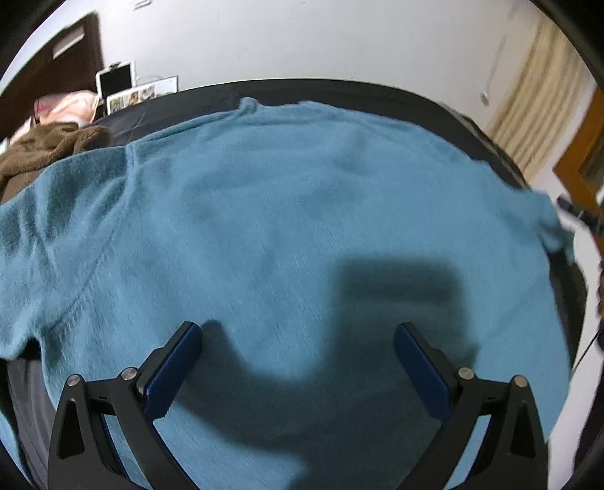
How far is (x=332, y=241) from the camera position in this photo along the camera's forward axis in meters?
0.149

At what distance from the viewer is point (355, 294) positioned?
0.132 m

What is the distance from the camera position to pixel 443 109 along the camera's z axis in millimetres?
407

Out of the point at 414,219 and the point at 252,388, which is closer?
the point at 252,388

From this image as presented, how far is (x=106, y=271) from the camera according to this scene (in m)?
0.117

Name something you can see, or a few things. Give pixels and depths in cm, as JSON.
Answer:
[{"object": "dark bed cover", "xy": [378, 94], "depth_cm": 35.2}, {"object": "teal sweater", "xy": [283, 211], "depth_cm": 15.7}]

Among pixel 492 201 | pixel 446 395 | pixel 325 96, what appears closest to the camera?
pixel 446 395

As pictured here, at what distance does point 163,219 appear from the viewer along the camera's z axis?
14.3 cm

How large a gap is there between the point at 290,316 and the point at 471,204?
8.98 inches

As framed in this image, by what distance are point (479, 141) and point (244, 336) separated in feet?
1.894

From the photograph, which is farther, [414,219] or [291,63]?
[291,63]

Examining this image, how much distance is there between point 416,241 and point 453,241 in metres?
0.044

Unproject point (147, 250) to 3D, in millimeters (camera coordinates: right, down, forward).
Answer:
(-100, -4, 130)

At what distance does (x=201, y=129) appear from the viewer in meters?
0.202

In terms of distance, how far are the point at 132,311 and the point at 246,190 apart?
0.115m

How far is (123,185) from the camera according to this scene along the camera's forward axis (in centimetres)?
15.5

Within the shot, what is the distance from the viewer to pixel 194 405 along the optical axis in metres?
0.090

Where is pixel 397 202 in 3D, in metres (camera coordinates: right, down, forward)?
(0.083, -0.045, 0.178)
